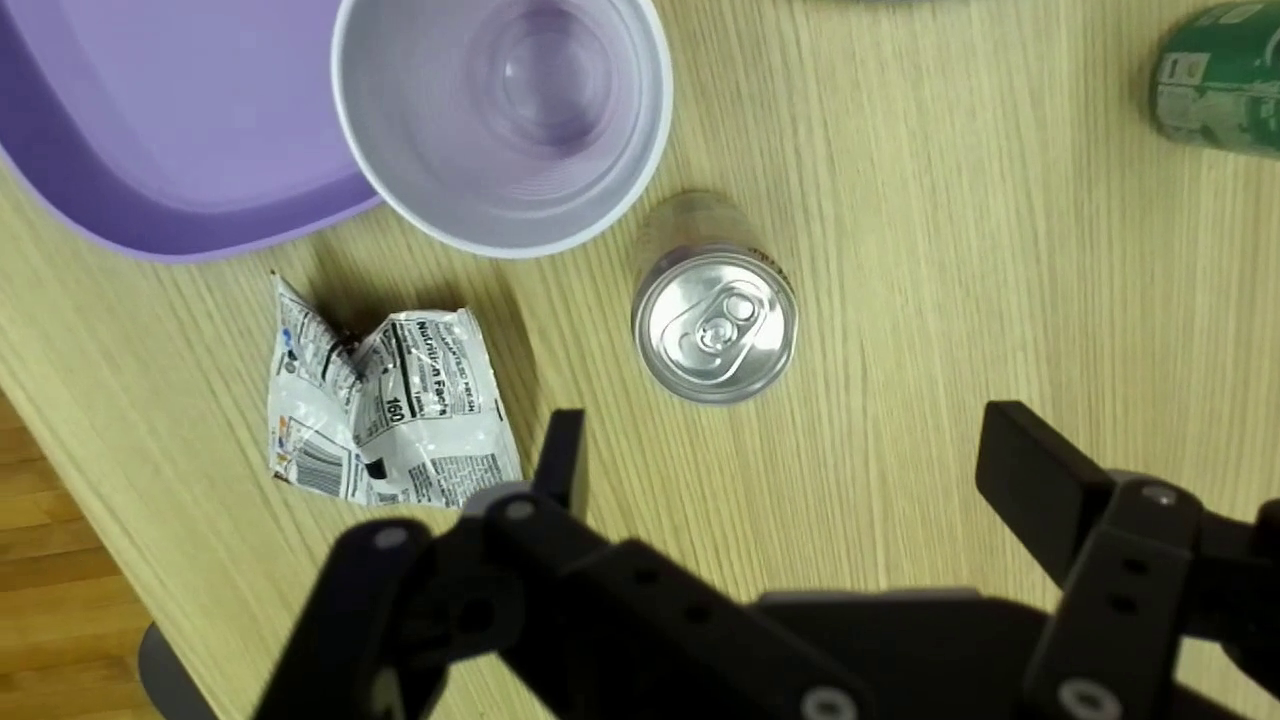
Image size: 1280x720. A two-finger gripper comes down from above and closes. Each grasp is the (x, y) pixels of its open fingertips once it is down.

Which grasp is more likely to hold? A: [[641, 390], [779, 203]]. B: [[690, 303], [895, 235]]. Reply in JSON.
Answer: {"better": "A", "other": "finger_hits_object"}

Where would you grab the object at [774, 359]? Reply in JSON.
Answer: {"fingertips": [[608, 334], [808, 270]]}

